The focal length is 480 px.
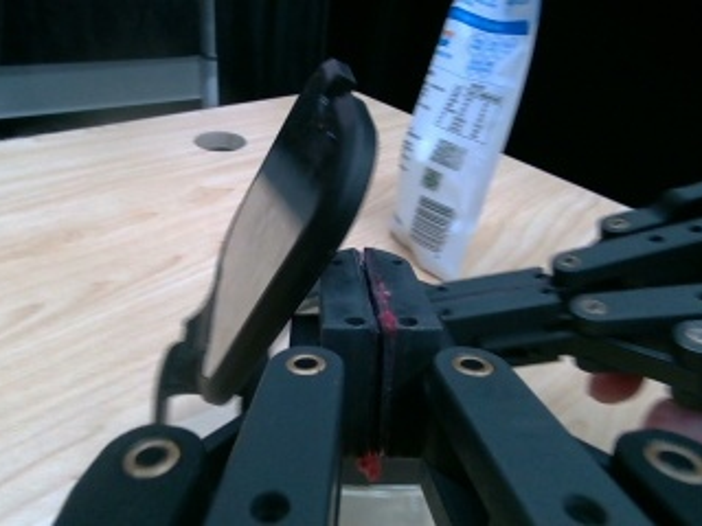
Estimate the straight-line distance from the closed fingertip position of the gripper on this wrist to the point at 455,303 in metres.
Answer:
0.04

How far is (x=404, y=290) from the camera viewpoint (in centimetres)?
9.2

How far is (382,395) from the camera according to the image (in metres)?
0.08

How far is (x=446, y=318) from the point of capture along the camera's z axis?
0.424 ft

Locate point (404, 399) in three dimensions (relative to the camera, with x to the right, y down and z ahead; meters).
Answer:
(0.009, 0.023, 0.080)

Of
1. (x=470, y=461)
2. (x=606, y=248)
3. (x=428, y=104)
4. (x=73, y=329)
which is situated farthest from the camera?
(x=428, y=104)

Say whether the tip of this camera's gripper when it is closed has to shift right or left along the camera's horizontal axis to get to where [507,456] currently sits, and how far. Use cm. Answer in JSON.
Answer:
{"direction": "right", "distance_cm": 1.7}

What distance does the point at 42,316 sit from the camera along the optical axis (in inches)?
9.53

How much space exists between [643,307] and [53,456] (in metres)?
0.21

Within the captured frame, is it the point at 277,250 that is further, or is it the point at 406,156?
the point at 406,156

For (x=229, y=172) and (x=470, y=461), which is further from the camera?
(x=229, y=172)

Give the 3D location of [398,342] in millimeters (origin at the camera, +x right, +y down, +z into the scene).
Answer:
(7, 13, 77)

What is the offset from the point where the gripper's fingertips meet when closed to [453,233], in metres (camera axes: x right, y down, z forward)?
(0.063, -0.026, 0.192)

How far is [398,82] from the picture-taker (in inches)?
49.47

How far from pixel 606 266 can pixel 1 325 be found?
0.27 m

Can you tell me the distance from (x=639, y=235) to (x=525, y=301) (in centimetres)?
4.2

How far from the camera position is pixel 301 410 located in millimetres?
61

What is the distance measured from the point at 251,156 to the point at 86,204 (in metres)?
0.15

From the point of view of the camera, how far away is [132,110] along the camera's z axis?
1557 mm

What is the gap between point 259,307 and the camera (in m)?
0.09

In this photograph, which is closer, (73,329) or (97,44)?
(73,329)

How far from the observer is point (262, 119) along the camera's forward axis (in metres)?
0.52

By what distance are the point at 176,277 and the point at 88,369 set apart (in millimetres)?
79

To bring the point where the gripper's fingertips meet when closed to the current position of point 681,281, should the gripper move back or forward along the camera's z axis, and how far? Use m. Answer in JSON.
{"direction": "forward", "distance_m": 0.023}

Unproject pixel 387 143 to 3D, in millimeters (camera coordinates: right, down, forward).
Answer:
(37, -127, 509)

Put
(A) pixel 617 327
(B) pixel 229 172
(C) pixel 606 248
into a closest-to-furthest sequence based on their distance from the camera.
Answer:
(A) pixel 617 327
(C) pixel 606 248
(B) pixel 229 172
